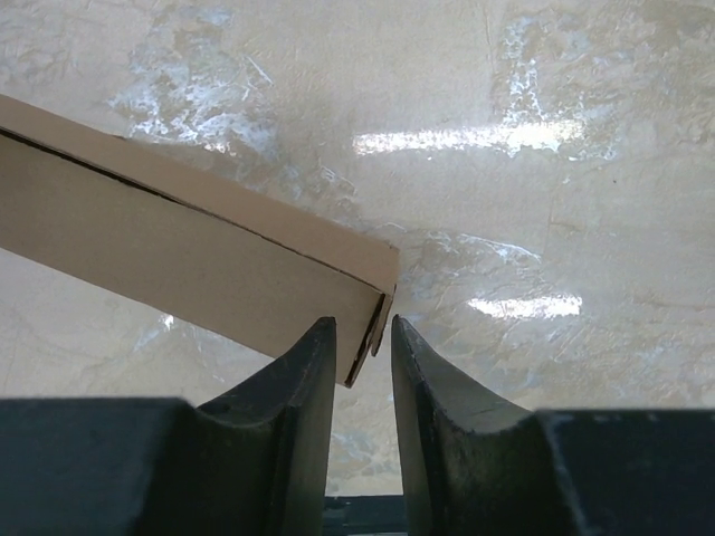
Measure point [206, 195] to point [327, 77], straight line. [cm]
approx. 12.3 cm
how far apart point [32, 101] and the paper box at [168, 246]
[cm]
approx. 17.8 cm
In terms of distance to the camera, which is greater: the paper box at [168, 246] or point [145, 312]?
point [145, 312]
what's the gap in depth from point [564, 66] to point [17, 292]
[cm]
approx. 4.5 cm
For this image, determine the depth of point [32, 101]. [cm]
approx. 26.7 cm
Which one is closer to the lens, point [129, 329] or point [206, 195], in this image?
point [206, 195]
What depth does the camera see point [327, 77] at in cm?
approx. 25.4 cm
